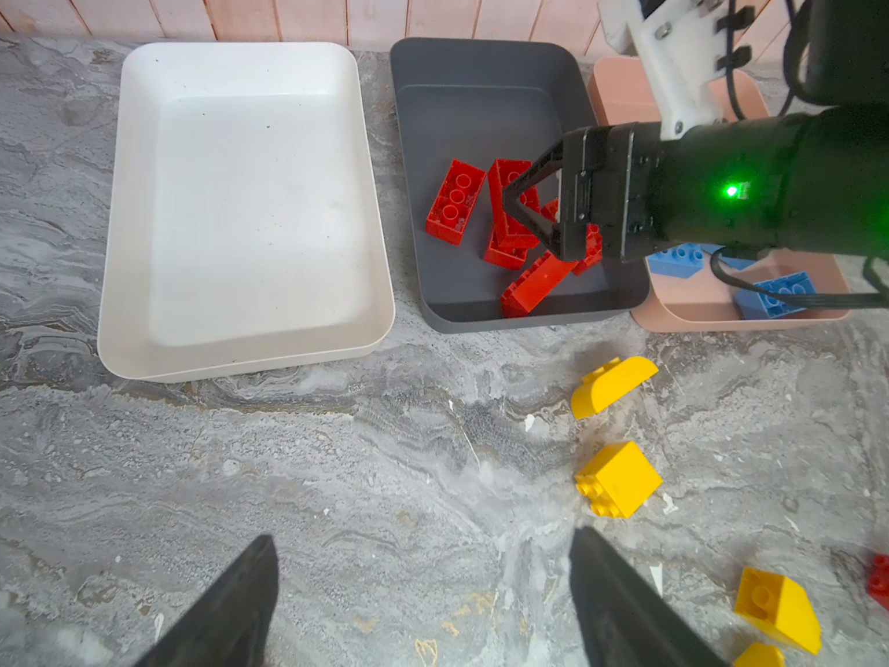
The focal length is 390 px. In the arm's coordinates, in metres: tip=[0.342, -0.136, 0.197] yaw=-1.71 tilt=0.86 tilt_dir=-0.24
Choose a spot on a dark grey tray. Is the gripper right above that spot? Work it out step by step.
Dark grey tray: pixel (491, 98)
Going straight down, the gripper lands at: (388, 522)
Offset right in the picture ≈ 0.094 m
Offset up in the picture ≈ 0.374 m
Picture right, in the arm's axes = (cos(yaw), sin(yaw)) = (cos(-1.71), sin(-1.71)) = (-0.139, -0.990)
Picture up, in the arm's axes = (-sin(yaw), cos(yaw)) = (0.990, -0.139)
Move = offset right × picture right + offset up × picture up = 0.094 × (-0.139, -0.990) + 0.374 × (0.990, -0.139) = (0.357, -0.145) m
Target = tip + move = (0.342, -0.136) + (0.357, -0.145) = (0.699, -0.281) m
Distance to move = √(0.357² + (-0.145)²) = 0.385 m
Lined up (within 0.02 m)? 0.385 ≥ 0.02, so no
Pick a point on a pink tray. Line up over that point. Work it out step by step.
Pink tray: pixel (688, 303)
Going straight down, the gripper lands at: (388, 522)
Offset right in the picture ≈ 0.265 m
Offset up in the picture ≈ 0.166 m
Picture right, in the arm's axes = (cos(yaw), sin(yaw)) = (cos(-1.71), sin(-1.71)) = (-0.139, -0.990)
Picture up, in the arm's axes = (-sin(yaw), cos(yaw)) = (0.990, -0.139)
Move = offset right × picture right + offset up × picture up = 0.265 × (-0.139, -0.990) + 0.166 × (0.990, -0.139) = (0.128, -0.285) m
Target = tip + move = (0.342, -0.136) + (0.128, -0.285) = (0.470, -0.421) m
Distance to move = √(0.128² + (-0.285)²) = 0.312 m
Lined up before moving (within 0.02 m)? 0.312 ≥ 0.02, so no
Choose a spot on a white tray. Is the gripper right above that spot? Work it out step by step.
White tray: pixel (248, 270)
Going straight down, the gripper lands at: (388, 522)
Offset right in the picture ≈ -0.117 m
Offset up in the picture ≈ 0.171 m
Picture right, in the arm's axes = (cos(yaw), sin(yaw)) = (cos(-1.71), sin(-1.71)) = (-0.139, -0.990)
Picture up, in the arm's axes = (-sin(yaw), cos(yaw)) = (0.990, -0.139)
Move = offset right × picture right + offset up × picture up = -0.117 × (-0.139, -0.990) + 0.171 × (0.990, -0.139) = (0.186, 0.092) m
Target = tip + move = (0.342, -0.136) + (0.186, 0.092) = (0.528, -0.044) m
Distance to move = √(0.186² + 0.092²) = 0.208 m
Lined up (within 0.02 m)? 0.208 ≥ 0.02, so no
